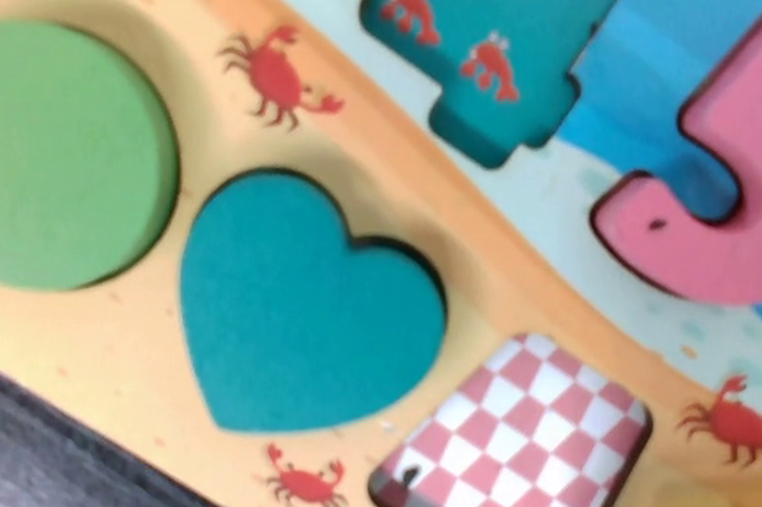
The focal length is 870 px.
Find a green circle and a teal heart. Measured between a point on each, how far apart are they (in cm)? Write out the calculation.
Green circle: pixel (44, 151), depth ≈ 11.4 cm
Teal heart: pixel (299, 326), depth ≈ 11.7 cm
Gap in the image plane ≈ 4.0 cm
Depth gap = 11.7 - 11.4 = 0.3 cm
Distance = √(gap in the image plane² + depth gap²) = √(4.0² + 0.3²) = 4.0 cm
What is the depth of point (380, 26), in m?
0.112
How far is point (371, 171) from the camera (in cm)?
11.6
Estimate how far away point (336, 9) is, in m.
0.112
